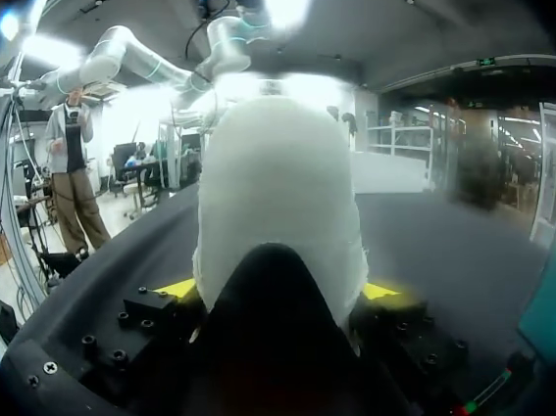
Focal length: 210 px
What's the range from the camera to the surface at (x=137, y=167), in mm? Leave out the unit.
1745
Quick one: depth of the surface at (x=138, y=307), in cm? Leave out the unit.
6.2
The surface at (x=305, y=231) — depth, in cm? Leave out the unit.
7.3
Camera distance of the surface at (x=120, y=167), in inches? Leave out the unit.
150.2
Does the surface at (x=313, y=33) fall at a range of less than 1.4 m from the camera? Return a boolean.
false
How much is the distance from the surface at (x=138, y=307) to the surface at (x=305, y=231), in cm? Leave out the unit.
7.4
